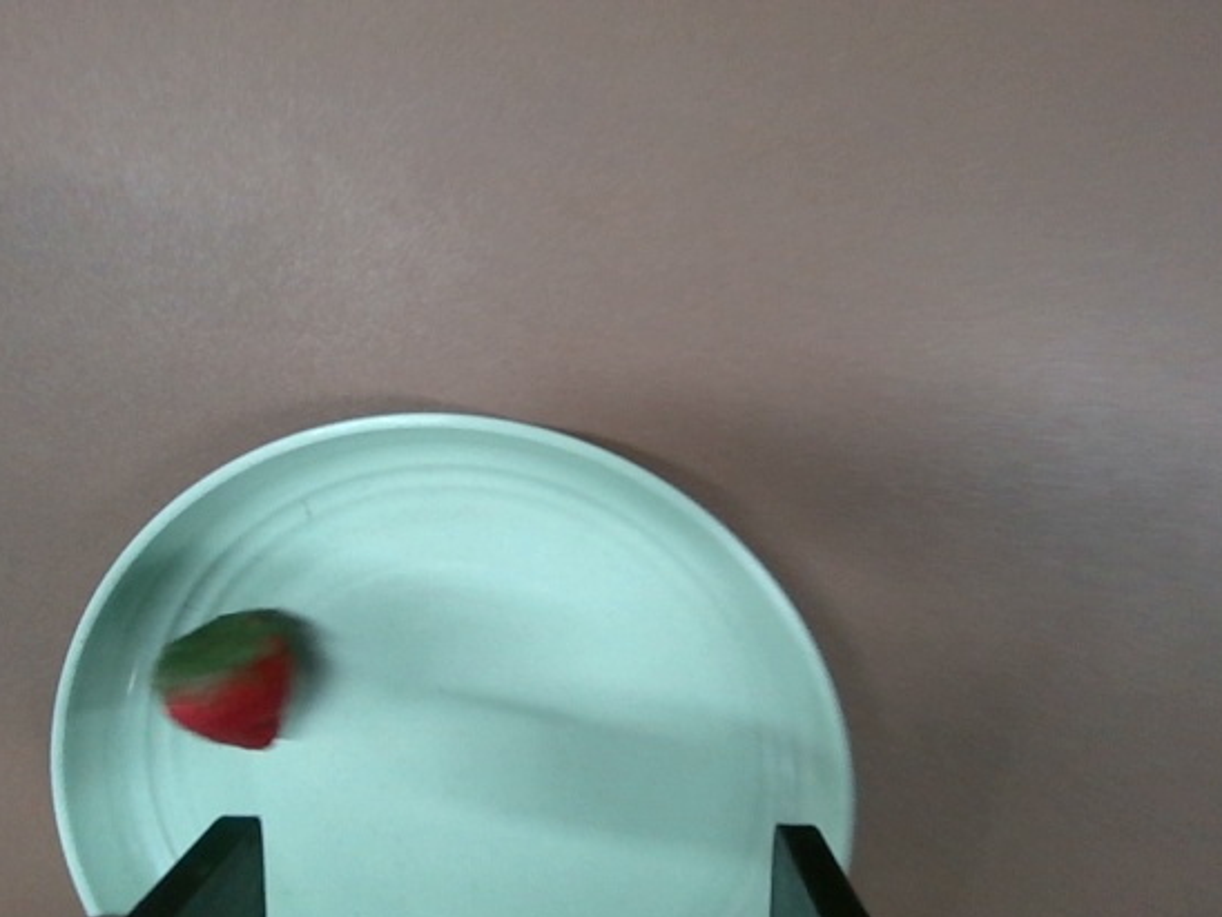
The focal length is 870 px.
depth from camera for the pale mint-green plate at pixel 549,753 The camera is 23.2 centimeters from the pale mint-green plate at pixel 549,753.
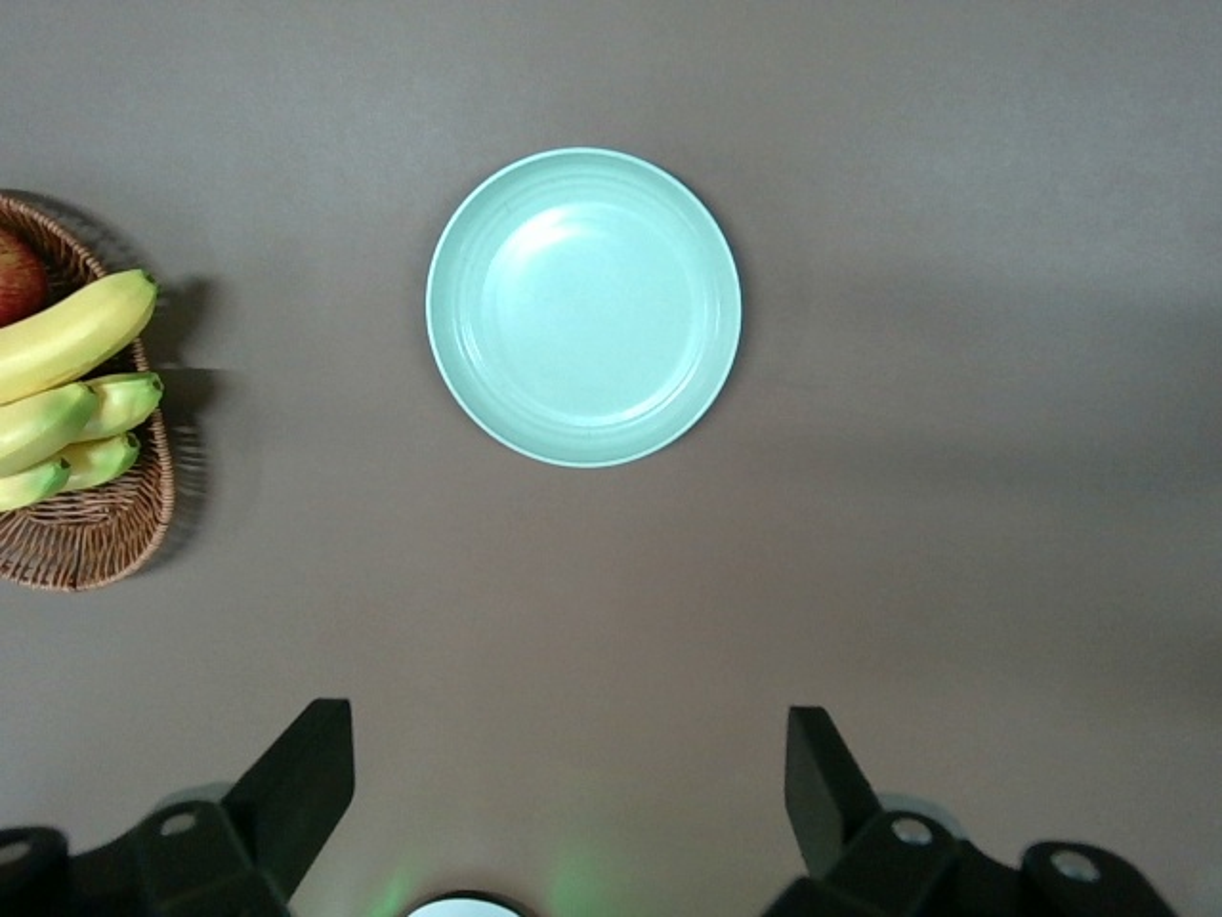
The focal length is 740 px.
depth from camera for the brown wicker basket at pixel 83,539 The camera is 54.9 centimeters from the brown wicker basket at pixel 83,539.
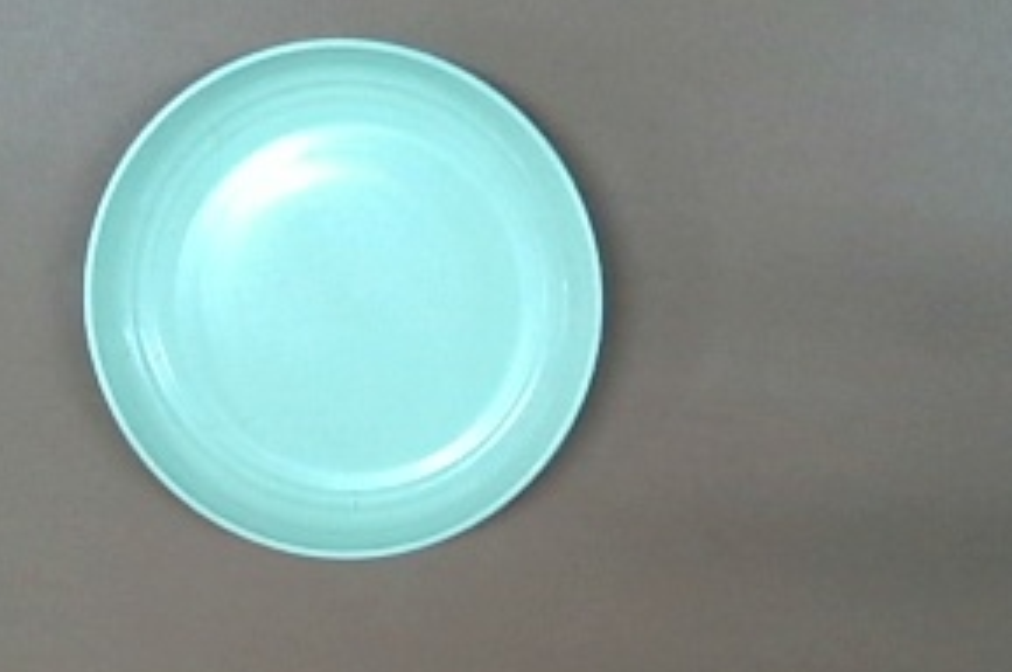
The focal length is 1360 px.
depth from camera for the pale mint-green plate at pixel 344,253 The camera is 53.5 centimeters from the pale mint-green plate at pixel 344,253.
